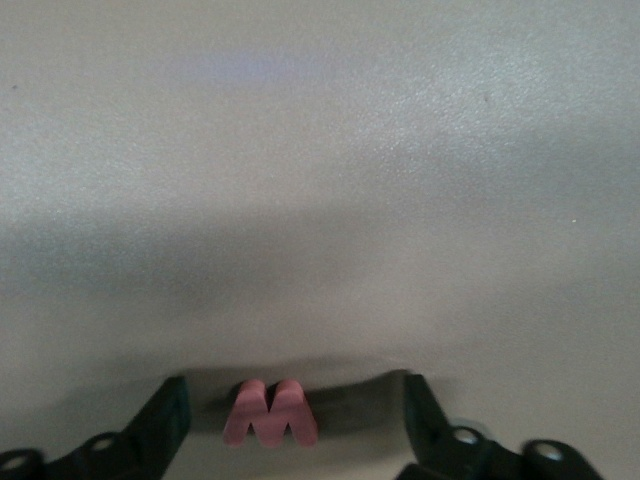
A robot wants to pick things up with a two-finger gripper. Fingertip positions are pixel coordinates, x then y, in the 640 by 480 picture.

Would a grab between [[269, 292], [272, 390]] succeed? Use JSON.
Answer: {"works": false, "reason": "finger_hits_object"}

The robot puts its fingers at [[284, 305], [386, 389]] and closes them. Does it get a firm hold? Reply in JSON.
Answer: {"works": false, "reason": "misses"}

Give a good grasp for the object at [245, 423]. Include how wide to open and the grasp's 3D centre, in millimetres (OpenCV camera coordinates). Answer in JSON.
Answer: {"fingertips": [[261, 350], [280, 467]], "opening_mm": 50, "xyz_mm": [-20, 66, 150]}

